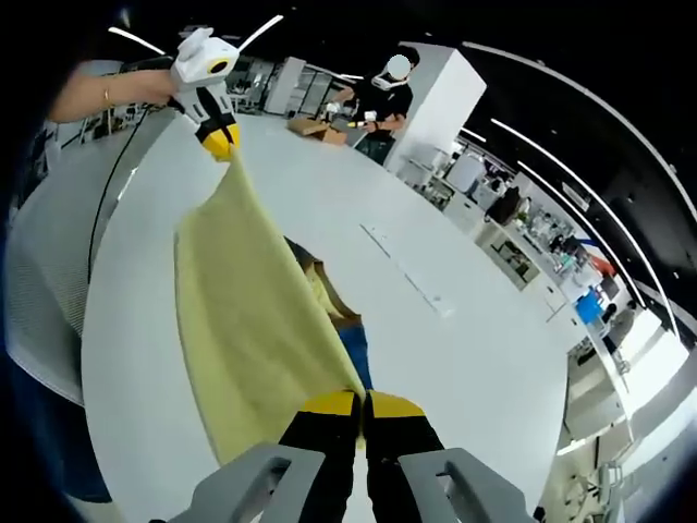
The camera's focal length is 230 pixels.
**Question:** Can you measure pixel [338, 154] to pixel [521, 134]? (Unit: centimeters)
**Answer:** Approx. 455.9 centimetres.

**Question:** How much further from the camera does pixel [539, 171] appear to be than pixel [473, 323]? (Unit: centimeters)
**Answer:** Approx. 357.6 centimetres.

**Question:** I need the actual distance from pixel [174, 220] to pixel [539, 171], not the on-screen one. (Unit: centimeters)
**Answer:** Approx. 680.2 centimetres.

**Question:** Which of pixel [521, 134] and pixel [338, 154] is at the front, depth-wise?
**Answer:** Pixel [338, 154].

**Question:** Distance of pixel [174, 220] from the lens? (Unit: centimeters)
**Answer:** Approx. 30.0 centimetres.

